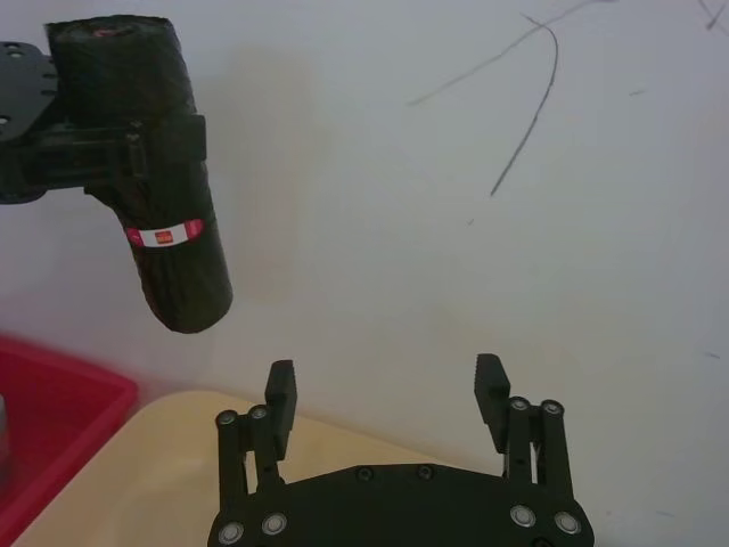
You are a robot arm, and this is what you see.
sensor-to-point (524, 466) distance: 12.8 cm
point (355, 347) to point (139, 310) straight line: 18.7 cm
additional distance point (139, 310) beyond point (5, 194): 22.9 cm
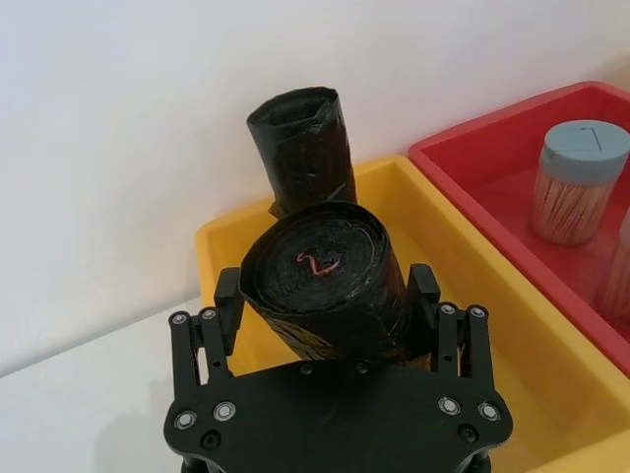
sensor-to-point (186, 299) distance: 35.6 cm
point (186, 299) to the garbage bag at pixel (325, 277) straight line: 26.9 cm
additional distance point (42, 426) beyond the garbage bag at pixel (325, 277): 16.4 cm
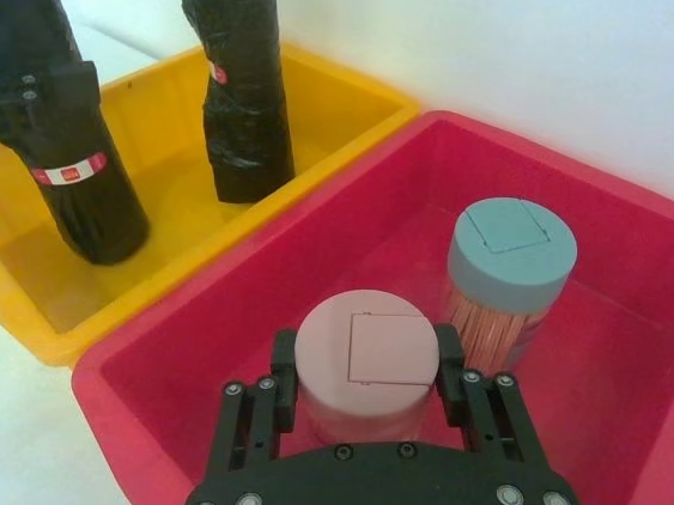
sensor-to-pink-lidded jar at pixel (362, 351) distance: 15.4 cm
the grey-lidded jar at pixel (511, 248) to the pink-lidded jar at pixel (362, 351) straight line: 7.7 cm
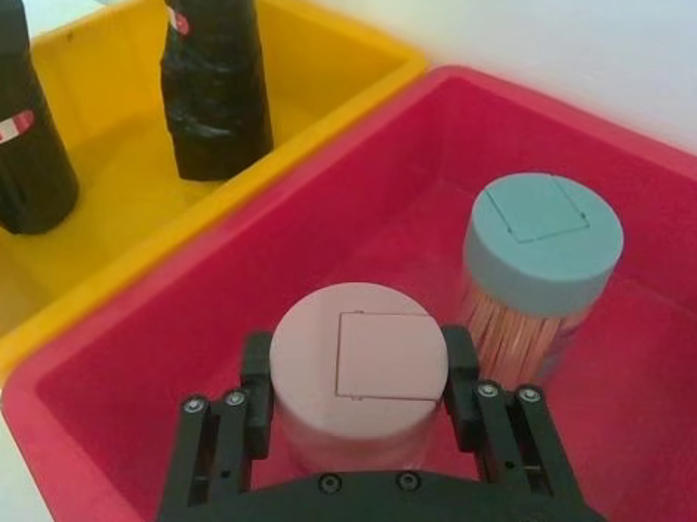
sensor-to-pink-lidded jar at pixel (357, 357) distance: 15.5 cm
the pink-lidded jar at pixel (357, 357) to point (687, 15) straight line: 18.6 cm
